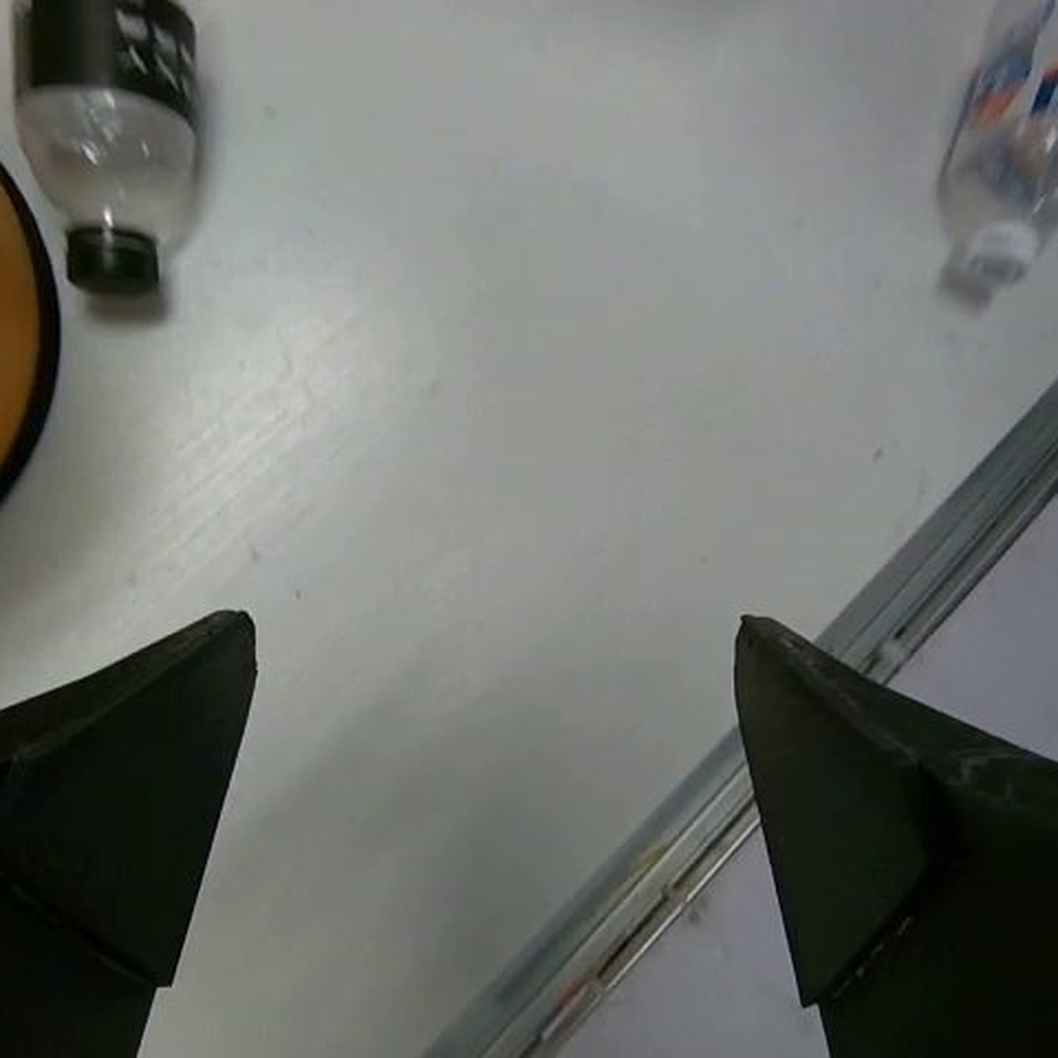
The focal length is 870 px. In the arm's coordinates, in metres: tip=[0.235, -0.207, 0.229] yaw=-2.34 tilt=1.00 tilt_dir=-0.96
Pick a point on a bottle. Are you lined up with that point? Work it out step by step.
Bottle: at (104, 67)
Where the gripper would land if lowered straight down: (364, 621)
Gap right in the image ≈ -0.097 m
Gap up in the image ≈ 0.190 m
Image right, in the arm's axes = (cos(yaw), sin(yaw)) = (cos(-2.34), sin(-2.34)) = (-0.696, -0.718)
Image up, in the arm's axes = (-sin(yaw), cos(yaw)) = (0.718, -0.696)
Move = gap right × image right + gap up × image up = -0.097 × (-0.696, -0.718) + 0.190 × (0.718, -0.696) = (0.204, -0.063) m
New position = tip + move = (0.235, -0.207) + (0.204, -0.063) = (0.439, -0.270) m
Distance to move = √(0.204² + (-0.063)²) = 0.214 m
Lined up (within 0.02 m)? 0.214 ≥ 0.02, so no
